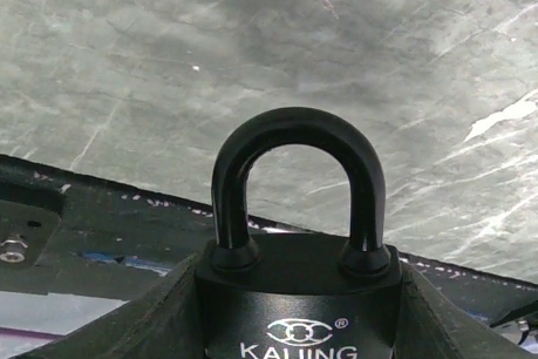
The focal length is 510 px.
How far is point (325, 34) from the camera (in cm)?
17.1
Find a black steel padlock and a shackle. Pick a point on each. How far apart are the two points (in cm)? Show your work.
Black steel padlock: pixel (298, 291), depth ≈ 12.3 cm
Shackle: pixel (288, 126), depth ≈ 11.4 cm
Difference across the image ≈ 3.9 cm
Depth difference = 12.3 - 11.4 = 0.9 cm
Distance = sqrt(difference across the image^2 + depth difference^2) = sqrt(3.9^2 + 0.9^2) = 4.0 cm
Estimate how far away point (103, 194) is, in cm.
23.4
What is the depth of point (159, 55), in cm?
17.0
